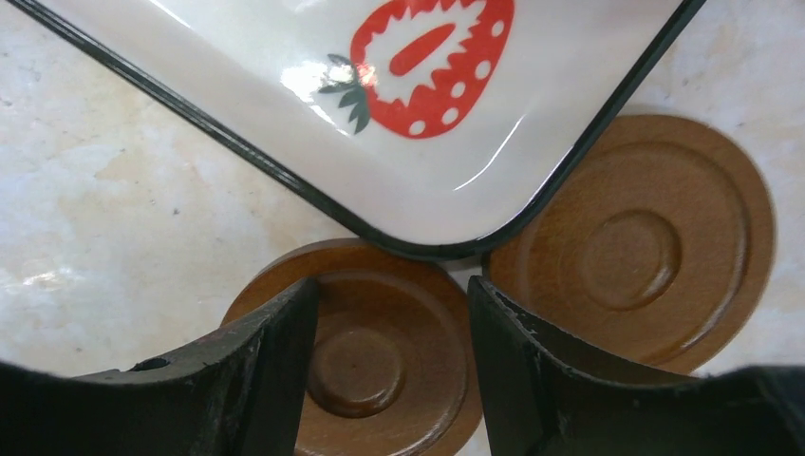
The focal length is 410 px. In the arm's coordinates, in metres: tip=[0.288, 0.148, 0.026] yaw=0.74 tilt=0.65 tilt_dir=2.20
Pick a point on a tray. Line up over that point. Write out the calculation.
Tray: at (428, 142)
Where the gripper would land: (391, 283)
Gap right in the image ≈ 0.014 m
Gap up in the image ≈ 0.051 m
Image right, in the arm's axes = (cos(yaw), sin(yaw)) = (cos(0.74), sin(0.74)) = (0.738, 0.674)
Image up, in the arm's axes = (-sin(yaw), cos(yaw)) = (-0.674, 0.738)
Move = gap right × image right + gap up × image up = 0.014 × (0.738, 0.674) + 0.051 × (-0.674, 0.738) = (-0.024, 0.047) m
Goal = tip + move = (0.288, 0.148) + (-0.024, 0.047) = (0.264, 0.195) m
Distance to move = √((-0.024)² + 0.047²) = 0.053 m
Lined up before moving (within 0.02 m)? 0.053 ≥ 0.02, so no
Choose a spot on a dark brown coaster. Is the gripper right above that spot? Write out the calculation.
Dark brown coaster: at (635, 265)
Where the gripper would land: (391, 283)
Gap right in the image ≈ 0.095 m
Gap up in the image ≈ 0.006 m
Image right, in the arm's axes = (cos(yaw), sin(yaw)) = (cos(0.74), sin(0.74)) = (0.738, 0.674)
Image up, in the arm's axes = (-sin(yaw), cos(yaw)) = (-0.674, 0.738)
Move = gap right × image right + gap up × image up = 0.095 × (0.738, 0.674) + 0.006 × (-0.674, 0.738) = (0.066, 0.068) m
Goal = tip + move = (0.288, 0.148) + (0.066, 0.068) = (0.354, 0.216) m
Distance to move = √(0.066² + 0.068²) = 0.095 m
Lined up (within 0.02 m)? 0.095 ≥ 0.02, so no
